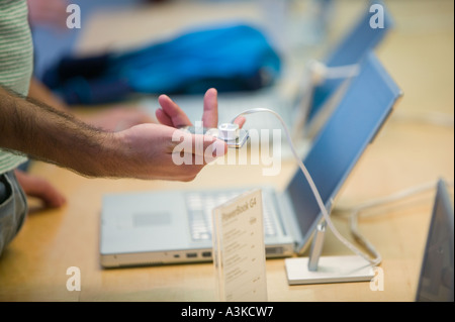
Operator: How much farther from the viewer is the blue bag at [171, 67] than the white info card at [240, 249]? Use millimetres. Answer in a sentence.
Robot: From the camera, the blue bag at [171, 67] is more distant than the white info card at [240, 249] by 681 mm.
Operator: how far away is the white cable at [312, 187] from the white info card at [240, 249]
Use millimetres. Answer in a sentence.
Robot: From the white info card at [240, 249] to the white cable at [312, 187] it is 135 mm.
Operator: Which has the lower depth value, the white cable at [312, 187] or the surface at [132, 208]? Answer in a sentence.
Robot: From the camera's viewpoint, the closer of the white cable at [312, 187] and the surface at [132, 208] is the white cable at [312, 187].
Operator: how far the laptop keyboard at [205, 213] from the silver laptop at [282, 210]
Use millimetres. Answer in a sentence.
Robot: In the real scene, the laptop keyboard at [205, 213] and the silver laptop at [282, 210] are separated by 99 mm, point to point.
